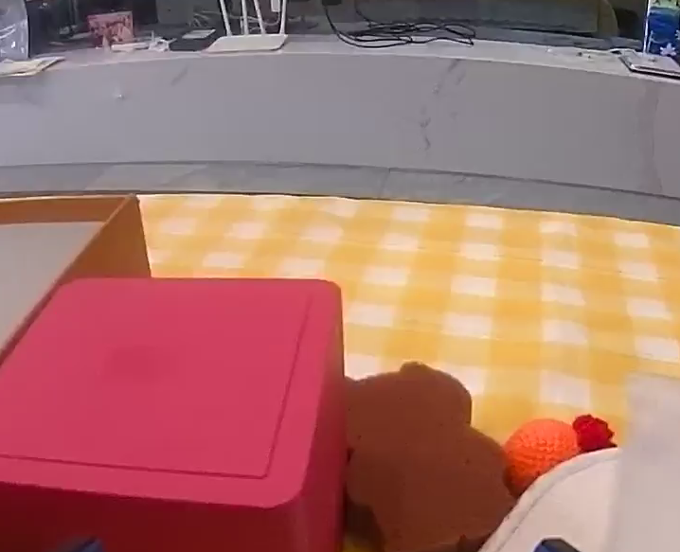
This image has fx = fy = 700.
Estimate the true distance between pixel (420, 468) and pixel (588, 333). 19.1 cm
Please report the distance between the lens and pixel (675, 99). 152.5 cm
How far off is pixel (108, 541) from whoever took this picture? 19.0 cm
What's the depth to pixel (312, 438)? 20.0 cm
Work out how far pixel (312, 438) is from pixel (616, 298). 34.5 cm
